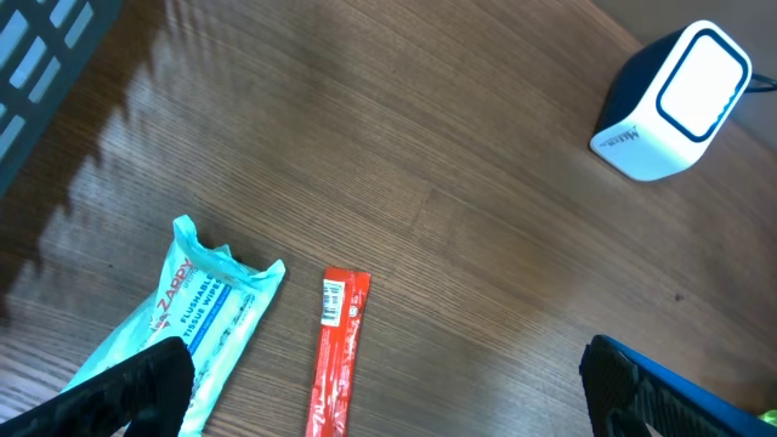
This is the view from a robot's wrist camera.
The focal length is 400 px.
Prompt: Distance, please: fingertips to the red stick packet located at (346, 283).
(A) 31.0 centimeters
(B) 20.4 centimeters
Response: B

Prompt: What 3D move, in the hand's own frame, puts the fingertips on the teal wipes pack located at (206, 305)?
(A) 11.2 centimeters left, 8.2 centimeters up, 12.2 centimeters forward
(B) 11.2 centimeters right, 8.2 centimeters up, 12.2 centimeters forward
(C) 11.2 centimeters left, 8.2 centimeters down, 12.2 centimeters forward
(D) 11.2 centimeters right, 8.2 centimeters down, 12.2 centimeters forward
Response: C

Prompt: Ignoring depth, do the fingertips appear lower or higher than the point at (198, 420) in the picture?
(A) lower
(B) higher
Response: B

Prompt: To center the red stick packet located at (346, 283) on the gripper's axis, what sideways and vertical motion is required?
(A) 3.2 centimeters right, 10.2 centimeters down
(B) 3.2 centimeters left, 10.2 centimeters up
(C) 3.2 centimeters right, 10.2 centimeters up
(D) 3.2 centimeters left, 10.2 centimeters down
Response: D

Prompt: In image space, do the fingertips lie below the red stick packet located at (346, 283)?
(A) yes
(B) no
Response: A

